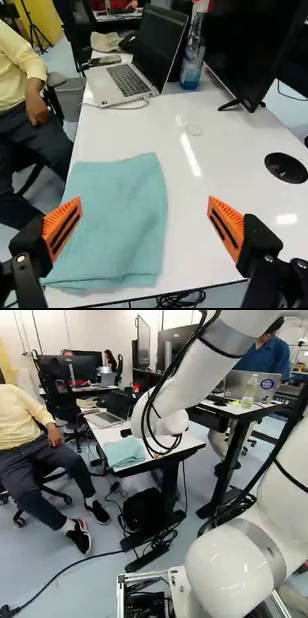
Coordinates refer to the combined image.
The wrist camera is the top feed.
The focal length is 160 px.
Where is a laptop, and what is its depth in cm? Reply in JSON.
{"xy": [123, 78], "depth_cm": 64.2}
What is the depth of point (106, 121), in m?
0.489
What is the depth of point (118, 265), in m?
0.239
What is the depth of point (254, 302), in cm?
8.0
